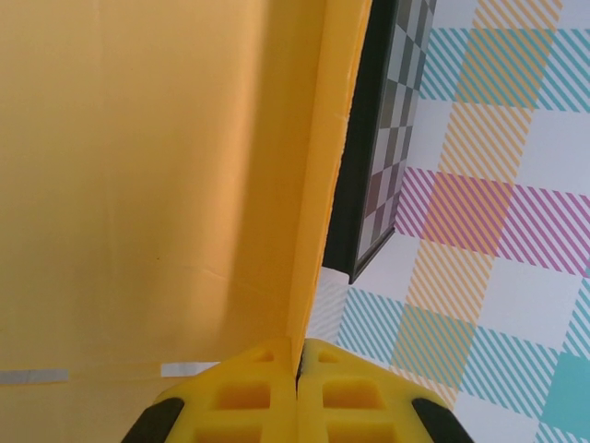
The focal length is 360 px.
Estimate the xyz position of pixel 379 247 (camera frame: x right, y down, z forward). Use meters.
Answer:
(0.100, 0.028, 0.408)

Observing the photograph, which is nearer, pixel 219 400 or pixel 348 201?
pixel 219 400

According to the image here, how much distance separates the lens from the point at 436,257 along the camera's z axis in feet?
1.507

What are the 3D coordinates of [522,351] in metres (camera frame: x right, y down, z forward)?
(0.273, 0.151, 0.423)

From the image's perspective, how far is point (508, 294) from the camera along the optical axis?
0.427 meters

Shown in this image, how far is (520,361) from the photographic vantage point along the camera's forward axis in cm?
42.4

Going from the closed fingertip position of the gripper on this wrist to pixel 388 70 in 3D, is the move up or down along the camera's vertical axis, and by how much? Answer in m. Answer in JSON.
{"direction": "up", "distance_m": 0.156}

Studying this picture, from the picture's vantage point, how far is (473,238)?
0.441 meters

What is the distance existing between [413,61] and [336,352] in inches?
13.99

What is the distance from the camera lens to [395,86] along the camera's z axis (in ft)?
1.049

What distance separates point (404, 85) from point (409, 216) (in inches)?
7.16

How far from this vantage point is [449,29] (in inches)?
17.46

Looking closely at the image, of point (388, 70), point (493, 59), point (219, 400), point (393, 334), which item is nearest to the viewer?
point (219, 400)

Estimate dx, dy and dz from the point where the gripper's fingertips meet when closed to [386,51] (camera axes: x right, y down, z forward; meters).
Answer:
(0.071, -0.164, 0.178)

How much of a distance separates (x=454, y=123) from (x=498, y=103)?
0.050m

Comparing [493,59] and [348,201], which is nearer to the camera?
[348,201]

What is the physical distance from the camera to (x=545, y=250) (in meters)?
0.410

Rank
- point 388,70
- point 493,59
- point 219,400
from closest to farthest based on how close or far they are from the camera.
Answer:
point 219,400, point 388,70, point 493,59

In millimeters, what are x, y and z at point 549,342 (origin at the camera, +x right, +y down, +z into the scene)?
(297, 137, 411)

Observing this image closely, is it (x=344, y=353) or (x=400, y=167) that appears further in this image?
(x=400, y=167)

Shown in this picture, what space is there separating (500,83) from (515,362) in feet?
1.083

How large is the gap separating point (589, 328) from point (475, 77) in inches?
12.27

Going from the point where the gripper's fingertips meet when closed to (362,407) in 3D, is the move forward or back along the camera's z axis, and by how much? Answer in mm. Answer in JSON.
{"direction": "back", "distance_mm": 22}

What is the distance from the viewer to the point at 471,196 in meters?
0.440

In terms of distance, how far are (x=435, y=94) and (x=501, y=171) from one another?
0.404ft

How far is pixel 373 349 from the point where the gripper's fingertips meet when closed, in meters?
0.441

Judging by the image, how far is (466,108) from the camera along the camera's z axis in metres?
0.439
